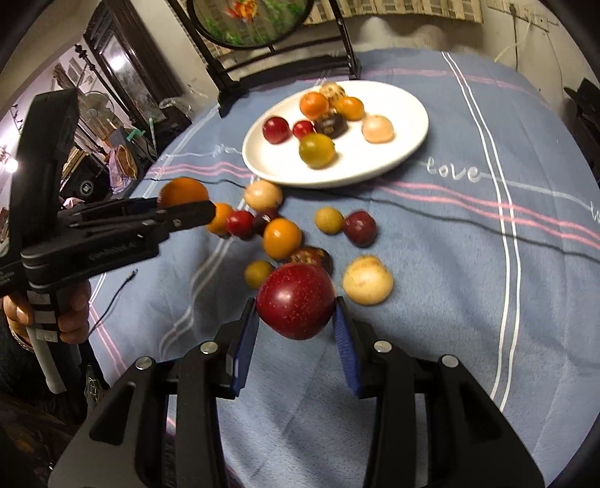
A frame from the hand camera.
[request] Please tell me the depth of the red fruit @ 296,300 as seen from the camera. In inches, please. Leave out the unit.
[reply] 3.9
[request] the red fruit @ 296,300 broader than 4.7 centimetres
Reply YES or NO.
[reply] NO
